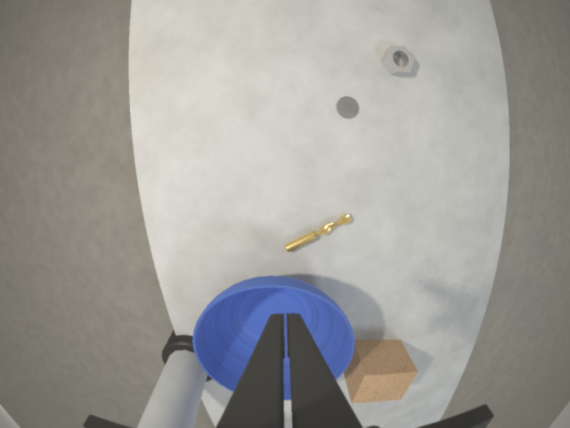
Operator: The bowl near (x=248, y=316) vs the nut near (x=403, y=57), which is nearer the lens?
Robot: The nut
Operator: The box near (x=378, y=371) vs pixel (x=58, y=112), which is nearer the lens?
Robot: The box near (x=378, y=371)
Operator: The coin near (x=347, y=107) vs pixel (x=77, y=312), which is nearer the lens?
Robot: The coin near (x=347, y=107)
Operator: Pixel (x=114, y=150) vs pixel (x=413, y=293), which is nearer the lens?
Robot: Pixel (x=413, y=293)
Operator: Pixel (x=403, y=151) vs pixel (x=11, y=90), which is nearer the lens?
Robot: Pixel (x=403, y=151)
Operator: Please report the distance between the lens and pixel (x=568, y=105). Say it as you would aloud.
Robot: Eighty-four centimetres
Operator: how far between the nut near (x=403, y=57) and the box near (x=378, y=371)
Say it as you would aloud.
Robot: Thirty-nine centimetres
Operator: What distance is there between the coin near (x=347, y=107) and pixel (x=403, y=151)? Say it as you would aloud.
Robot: Eight centimetres
